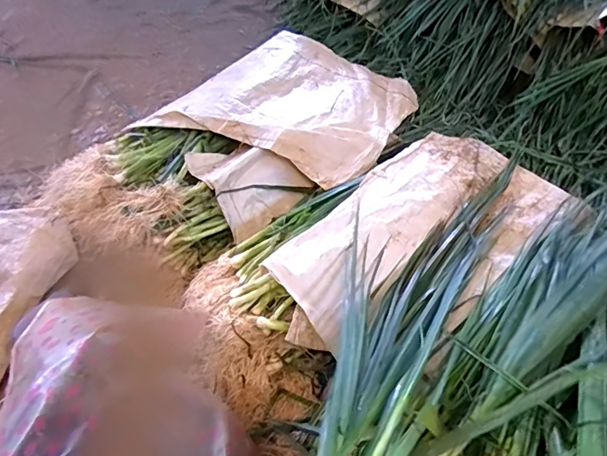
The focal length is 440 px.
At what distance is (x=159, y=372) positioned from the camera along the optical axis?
0.47 meters

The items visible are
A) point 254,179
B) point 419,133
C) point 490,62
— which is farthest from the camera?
point 490,62

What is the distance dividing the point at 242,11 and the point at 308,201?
950mm

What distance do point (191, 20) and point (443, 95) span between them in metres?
0.82

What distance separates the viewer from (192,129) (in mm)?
949

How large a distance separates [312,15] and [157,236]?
91.9 centimetres

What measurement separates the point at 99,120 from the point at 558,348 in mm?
1084

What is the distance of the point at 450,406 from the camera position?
0.55 metres

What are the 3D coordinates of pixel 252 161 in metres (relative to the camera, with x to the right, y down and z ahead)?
(-0.104, -0.136, 0.907)

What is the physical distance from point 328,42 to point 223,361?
3.469 ft

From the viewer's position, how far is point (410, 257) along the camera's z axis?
74.2 centimetres

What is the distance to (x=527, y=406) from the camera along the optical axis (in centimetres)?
47.1

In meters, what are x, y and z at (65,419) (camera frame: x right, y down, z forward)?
(-0.203, 0.163, 0.378)

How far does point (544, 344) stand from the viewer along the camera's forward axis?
0.52 m

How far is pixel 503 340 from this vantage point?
574mm

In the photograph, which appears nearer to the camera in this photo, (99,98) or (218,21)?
(99,98)

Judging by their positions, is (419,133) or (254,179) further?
(419,133)

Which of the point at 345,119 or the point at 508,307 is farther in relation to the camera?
the point at 345,119

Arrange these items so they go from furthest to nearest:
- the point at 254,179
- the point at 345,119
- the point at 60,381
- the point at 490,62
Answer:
the point at 490,62, the point at 345,119, the point at 254,179, the point at 60,381

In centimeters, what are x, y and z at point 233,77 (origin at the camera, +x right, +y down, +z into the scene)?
(-17.7, -37.8, 111.4)

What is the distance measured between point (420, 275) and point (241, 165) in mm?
413

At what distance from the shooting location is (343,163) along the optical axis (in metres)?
0.91

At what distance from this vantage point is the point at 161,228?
2.745 feet
